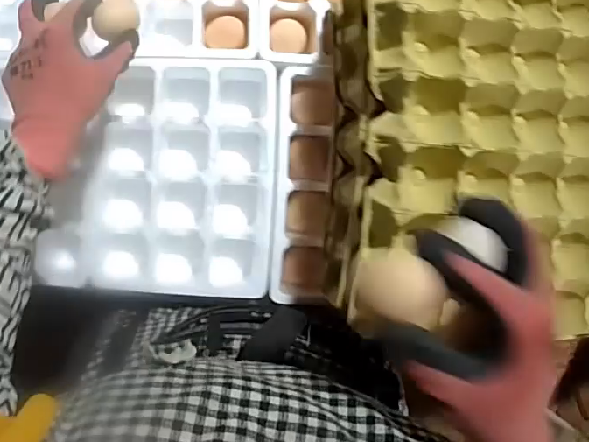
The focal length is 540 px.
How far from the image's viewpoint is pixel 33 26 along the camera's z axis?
1.189 feet

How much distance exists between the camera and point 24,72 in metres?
0.358

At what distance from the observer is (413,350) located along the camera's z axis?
0.262m

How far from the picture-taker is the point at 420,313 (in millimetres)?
257

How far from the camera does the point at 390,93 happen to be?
39.1 cm

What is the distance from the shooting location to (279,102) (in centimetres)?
53.6

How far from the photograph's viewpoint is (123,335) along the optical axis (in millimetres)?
491

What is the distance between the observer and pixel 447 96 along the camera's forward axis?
388 millimetres

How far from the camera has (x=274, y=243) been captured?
55.5cm
